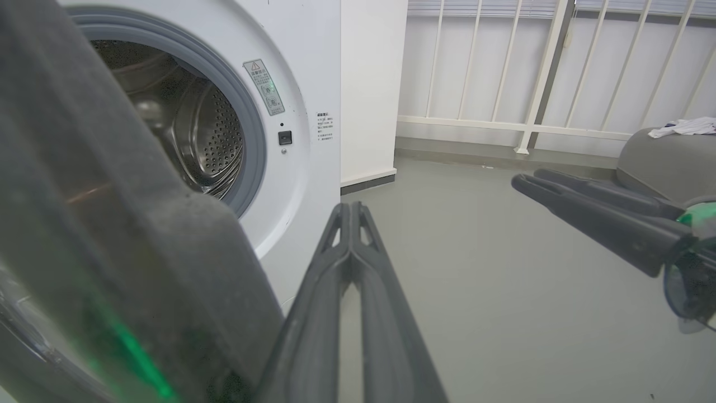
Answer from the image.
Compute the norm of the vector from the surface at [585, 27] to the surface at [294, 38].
138.1cm
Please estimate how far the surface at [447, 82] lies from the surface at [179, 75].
116.6cm
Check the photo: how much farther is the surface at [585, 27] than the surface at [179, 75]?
47.9cm
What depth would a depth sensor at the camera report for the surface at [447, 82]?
136.7cm
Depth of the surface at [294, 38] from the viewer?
38.4cm
